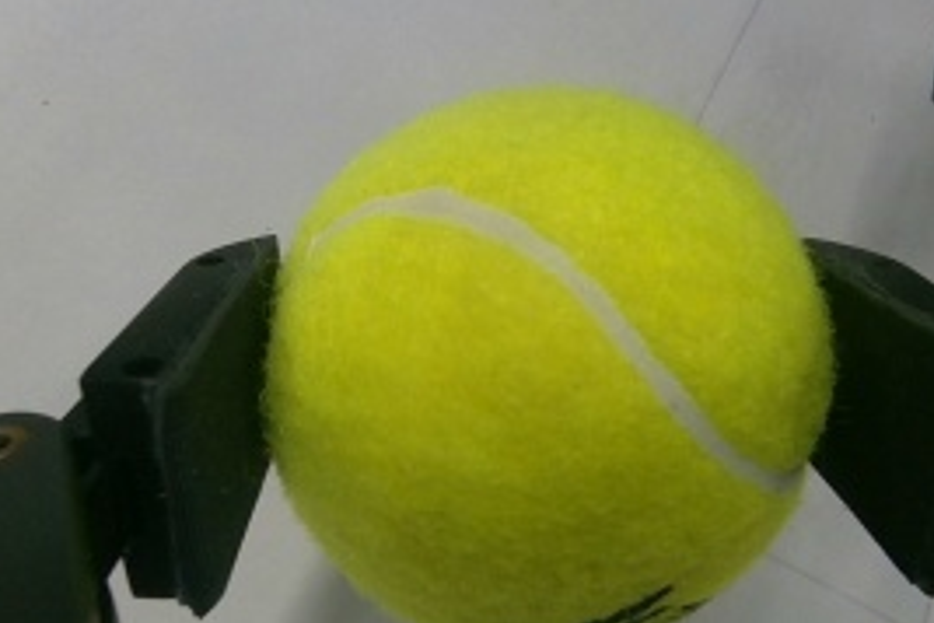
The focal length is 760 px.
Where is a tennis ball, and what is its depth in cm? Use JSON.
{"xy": [550, 365], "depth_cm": 7.6}
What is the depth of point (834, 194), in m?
0.197
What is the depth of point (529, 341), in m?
0.076
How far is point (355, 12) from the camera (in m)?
0.196
